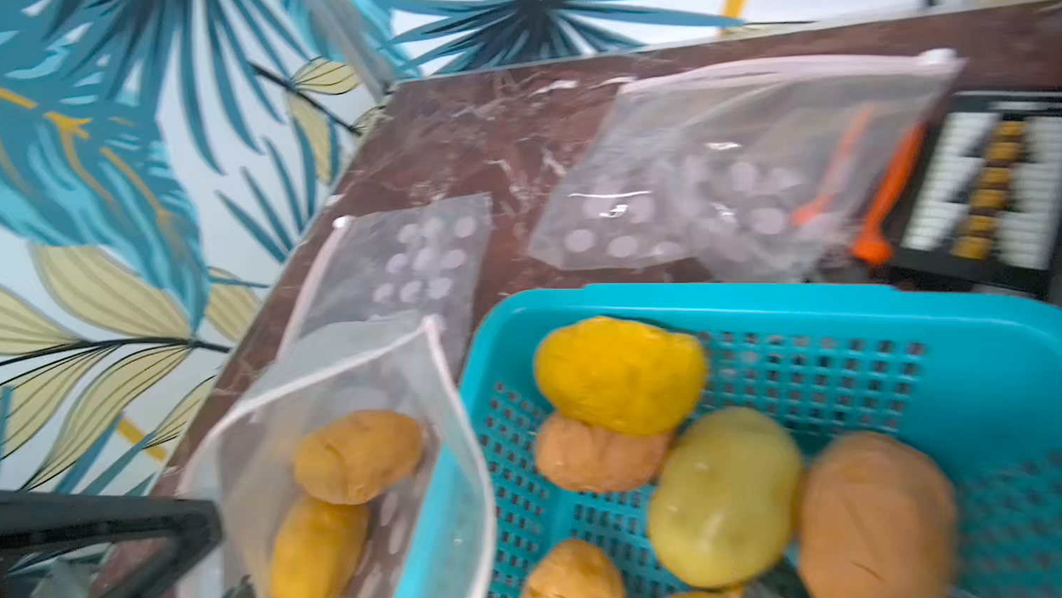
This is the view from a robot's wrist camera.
Q1. Could you work out the distance between the basket @ (997, 382) and the yellow-green potato @ (719, 514)? Roughly is fine.
A1. About 12 centimetres.

Q2. What's the distance from my viewpoint to the basket @ (997, 382)? Roughly is fine.
A2. About 19 centimetres.

Q3. Roughly how long would you say the yellow-green potato @ (719, 514) is? Roughly is fine.
A3. About 9 centimetres.

